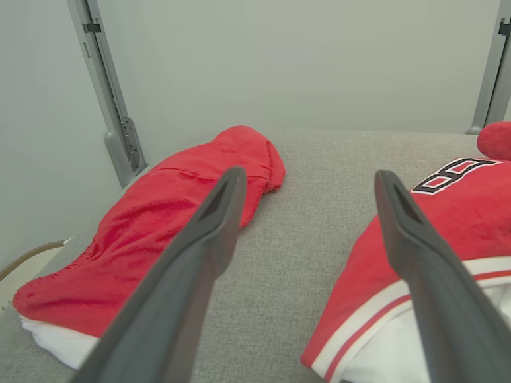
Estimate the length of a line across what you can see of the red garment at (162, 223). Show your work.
Actual size ≈ 25.0 cm
Edge pixels: (37, 319), (270, 142)
Size in the image = √((270 − 37)² + (319 − 142)²) = 293 px
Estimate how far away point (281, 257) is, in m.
0.273
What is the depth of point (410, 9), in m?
0.719
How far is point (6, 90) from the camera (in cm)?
54.6
